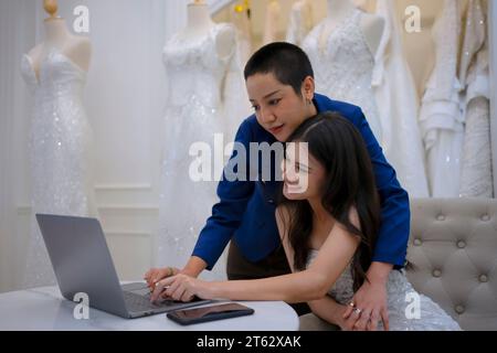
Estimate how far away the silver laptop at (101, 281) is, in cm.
93.7
